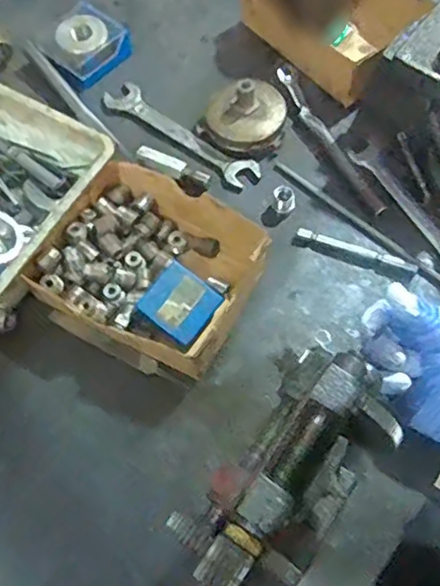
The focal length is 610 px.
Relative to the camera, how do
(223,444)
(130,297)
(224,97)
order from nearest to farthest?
(223,444) → (130,297) → (224,97)

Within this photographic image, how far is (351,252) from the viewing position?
0.532 meters

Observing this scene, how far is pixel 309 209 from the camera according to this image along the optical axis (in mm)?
557

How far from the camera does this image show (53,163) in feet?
1.832

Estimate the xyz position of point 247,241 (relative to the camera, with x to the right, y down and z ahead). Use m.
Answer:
(0.023, -0.043, 0.505)

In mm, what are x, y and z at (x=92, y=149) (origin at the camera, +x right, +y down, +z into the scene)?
(-107, -122, 525)

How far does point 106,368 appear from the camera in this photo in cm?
49.7

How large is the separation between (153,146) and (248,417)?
27.7cm

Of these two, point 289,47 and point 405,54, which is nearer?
point 405,54

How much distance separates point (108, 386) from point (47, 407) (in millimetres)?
50

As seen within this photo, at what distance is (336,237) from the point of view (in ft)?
1.769

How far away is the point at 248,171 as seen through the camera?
1.864 ft

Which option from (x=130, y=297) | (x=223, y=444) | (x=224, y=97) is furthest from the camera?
(x=224, y=97)

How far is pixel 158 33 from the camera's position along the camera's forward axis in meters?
0.653

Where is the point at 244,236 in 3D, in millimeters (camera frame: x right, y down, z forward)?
(21, -47, 502)

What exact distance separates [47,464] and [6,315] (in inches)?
4.91

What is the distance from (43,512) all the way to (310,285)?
27.5 cm

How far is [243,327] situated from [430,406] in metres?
0.159

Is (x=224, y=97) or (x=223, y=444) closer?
(x=223, y=444)

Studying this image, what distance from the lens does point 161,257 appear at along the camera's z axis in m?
0.523

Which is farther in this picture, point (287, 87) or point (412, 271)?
point (287, 87)

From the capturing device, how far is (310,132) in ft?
1.952

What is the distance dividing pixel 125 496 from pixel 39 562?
0.232 feet
